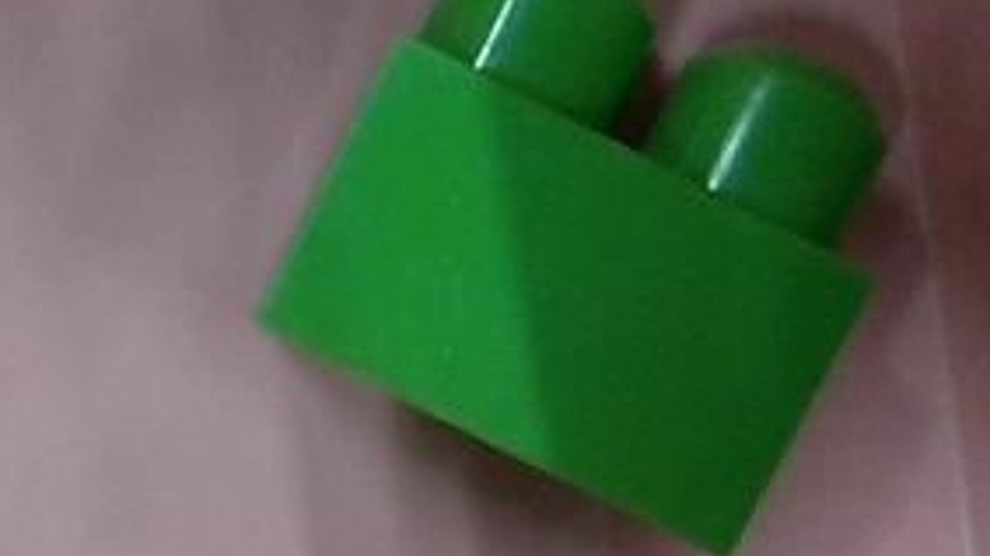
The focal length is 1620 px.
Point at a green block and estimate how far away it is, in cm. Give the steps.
Pixel: (589, 298)
Opposite edges: (361, 108), (836, 346)
Size in the image = √((836 − 361)² + (346 − 108)²) = 531 px
Physical size ≈ 6.1 cm
Depth = focal length × physical size ÷ size in the image = 1620 × 6.1 ÷ 531 = 18.6 cm
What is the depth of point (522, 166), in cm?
18.6
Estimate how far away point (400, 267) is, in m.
0.188
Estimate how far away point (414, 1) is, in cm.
21.5
